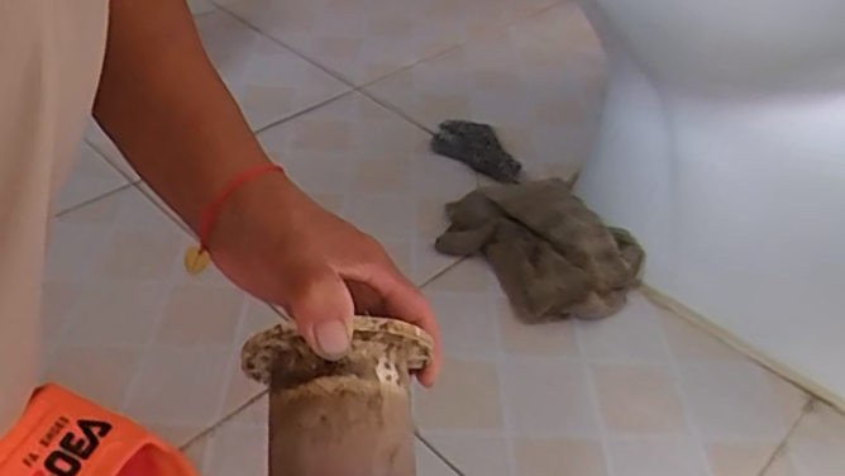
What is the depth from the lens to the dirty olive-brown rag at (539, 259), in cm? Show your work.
Opposite edges: (437, 250), (643, 250)
Actual span across the view: about 19.0 cm
Apparent span = 643 - 437 = 206 px
Focal length: about 710 px
Distance = focal length * actual span / apparent span = 710 * 19.0 / 206 = 65.5 cm
